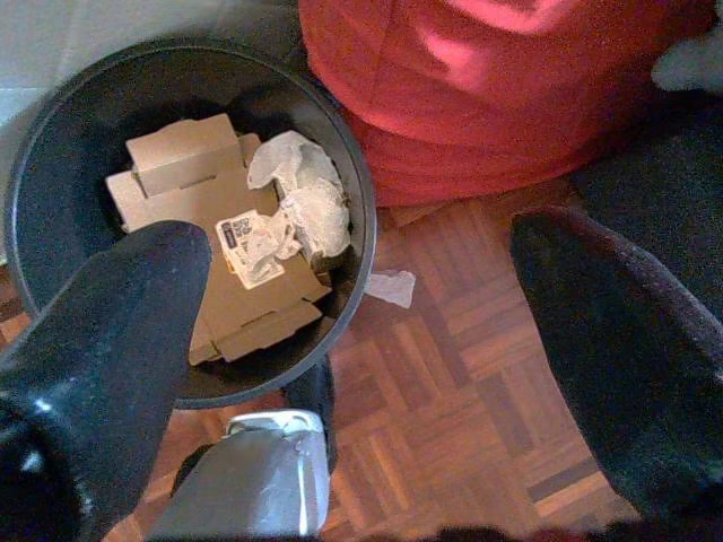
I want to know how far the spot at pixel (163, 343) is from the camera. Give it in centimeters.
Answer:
7.5
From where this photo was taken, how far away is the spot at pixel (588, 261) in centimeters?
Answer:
7.5
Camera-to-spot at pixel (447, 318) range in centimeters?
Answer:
66.0
